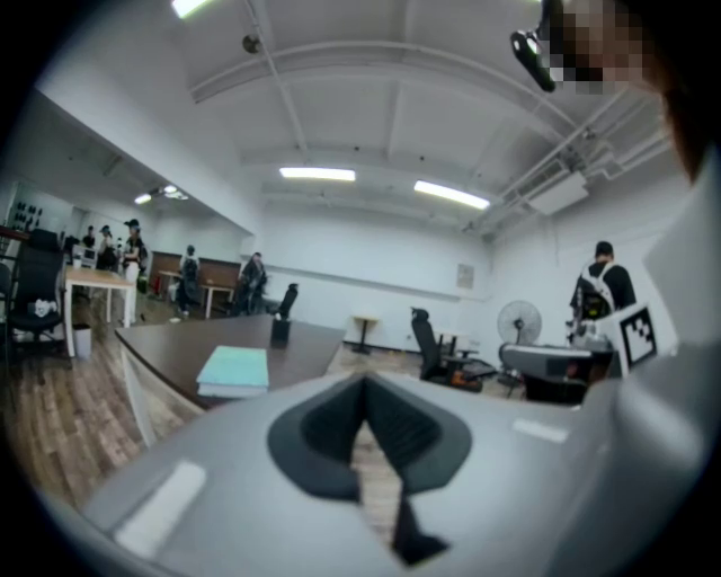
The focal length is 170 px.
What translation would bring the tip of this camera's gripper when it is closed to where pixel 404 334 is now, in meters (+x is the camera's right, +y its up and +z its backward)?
(0.950, -1.005, -3.540)

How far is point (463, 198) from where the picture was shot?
2.272 m

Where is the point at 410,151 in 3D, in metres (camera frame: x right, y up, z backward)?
(0.787, 2.197, -2.271)

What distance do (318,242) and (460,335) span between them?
11.265ft

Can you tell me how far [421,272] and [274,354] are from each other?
359.3cm

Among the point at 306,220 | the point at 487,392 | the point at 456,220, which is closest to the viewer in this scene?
the point at 487,392

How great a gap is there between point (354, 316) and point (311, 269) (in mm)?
1446

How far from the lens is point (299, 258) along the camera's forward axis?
3.797 m

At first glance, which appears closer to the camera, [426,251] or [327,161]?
[327,161]

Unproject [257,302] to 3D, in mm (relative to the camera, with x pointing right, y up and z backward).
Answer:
(-2011, -304, -2960)

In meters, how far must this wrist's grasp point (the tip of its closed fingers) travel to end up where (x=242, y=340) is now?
0.806

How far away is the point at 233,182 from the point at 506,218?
19.120ft

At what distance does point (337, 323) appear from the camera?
12.171 ft

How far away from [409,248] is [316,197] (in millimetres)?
2411

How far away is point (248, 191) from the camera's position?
304.1 cm

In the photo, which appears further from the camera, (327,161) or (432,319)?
(432,319)

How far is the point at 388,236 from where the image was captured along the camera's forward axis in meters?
3.773

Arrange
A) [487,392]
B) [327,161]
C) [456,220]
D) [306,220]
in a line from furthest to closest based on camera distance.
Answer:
[306,220], [456,220], [327,161], [487,392]

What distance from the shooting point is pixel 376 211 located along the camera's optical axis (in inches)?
149.92

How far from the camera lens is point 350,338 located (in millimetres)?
3666

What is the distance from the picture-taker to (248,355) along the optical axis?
1.569 feet

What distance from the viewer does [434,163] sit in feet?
7.913

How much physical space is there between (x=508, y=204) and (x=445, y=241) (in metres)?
1.606

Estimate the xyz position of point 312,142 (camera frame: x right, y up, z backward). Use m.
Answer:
(-0.839, 2.454, -2.311)

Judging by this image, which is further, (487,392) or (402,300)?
(402,300)

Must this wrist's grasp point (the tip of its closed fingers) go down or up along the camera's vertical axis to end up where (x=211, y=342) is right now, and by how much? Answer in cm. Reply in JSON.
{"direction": "down", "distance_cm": 17.5}

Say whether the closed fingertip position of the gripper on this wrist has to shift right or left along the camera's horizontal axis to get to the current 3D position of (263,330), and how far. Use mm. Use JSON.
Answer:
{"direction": "left", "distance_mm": 592}
